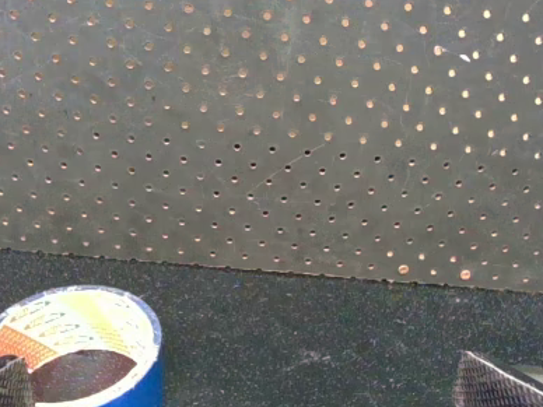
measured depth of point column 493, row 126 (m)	0.330
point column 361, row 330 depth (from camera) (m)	0.330
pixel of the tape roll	column 72, row 371
